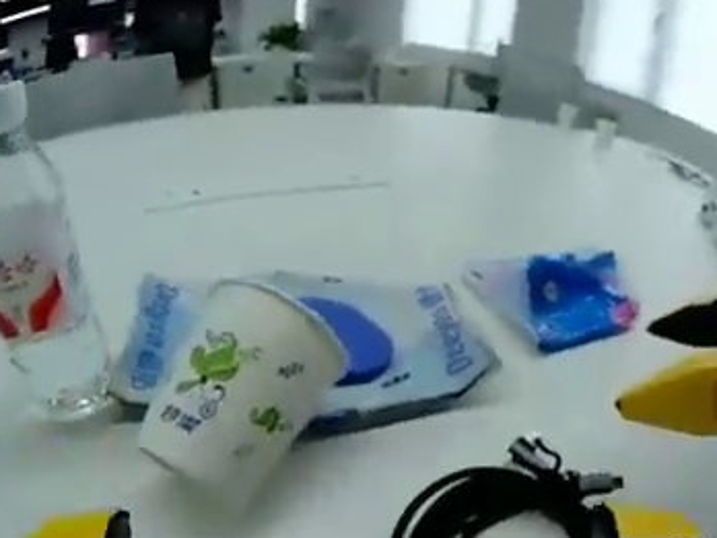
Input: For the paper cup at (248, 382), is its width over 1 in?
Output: Yes.
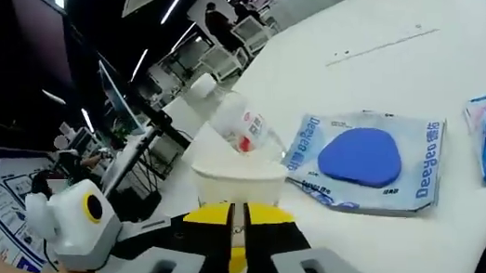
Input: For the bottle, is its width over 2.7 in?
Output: No.
